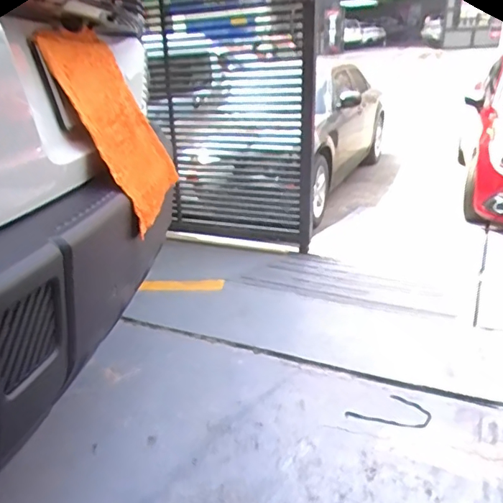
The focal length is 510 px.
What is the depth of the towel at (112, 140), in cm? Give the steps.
Edges: (45, 30), (152, 226)
True span ≈ 42.2 cm
Apparent span = √((152 − 45)² + (226 − 30)²) = 223 px
Distance from the camera = focal length × true span ÷ apparent span = 510 × 42.2 ÷ 223 = 96.5 cm
